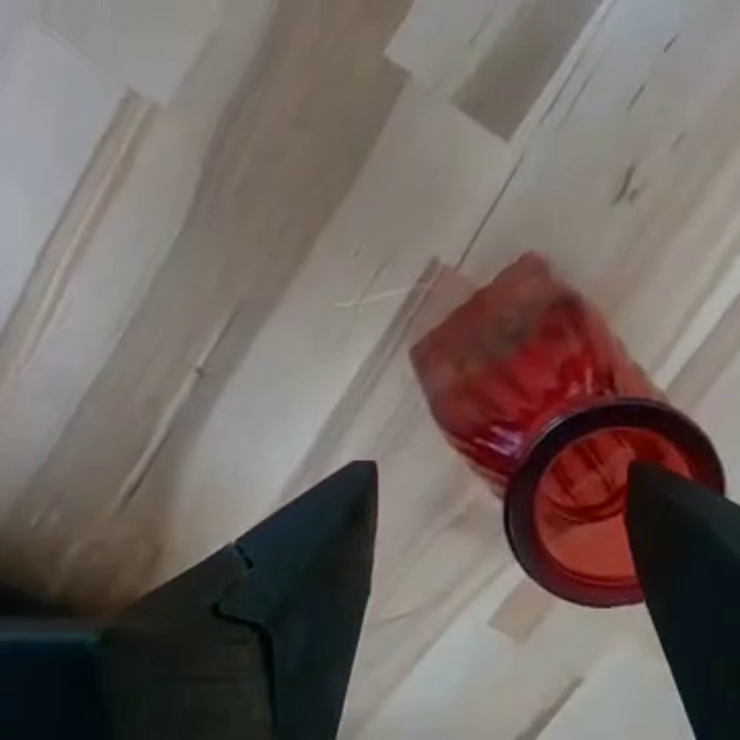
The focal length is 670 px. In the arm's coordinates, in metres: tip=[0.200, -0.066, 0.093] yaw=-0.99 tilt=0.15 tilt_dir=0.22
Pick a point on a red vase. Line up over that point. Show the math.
Red vase: pixel (539, 420)
Where the gripper would land: (507, 479)
Gap right in the picture ≈ 0.008 m
Gap up in the picture ≈ 0.007 m
Picture right, in the arm's axes = (cos(yaw), sin(yaw)) = (cos(-0.99), sin(-0.99)) = (0.549, -0.836)
Picture up, in the arm's axes = (-sin(yaw), cos(yaw)) = (0.836, 0.549)
Move = gap right · picture right + gap up · picture up = 0.008 · (0.549, -0.836) + 0.007 · (0.836, 0.549) = (0.010, -0.003) m
Target = tip + move = (0.200, -0.066) + (0.010, -0.003) = (0.210, -0.069) m
Length of the move = √(0.010² + (-0.003)²) = 0.010 m
Lined up to begin with (within 0.02 m)? 0.010 < 0.02, so yes
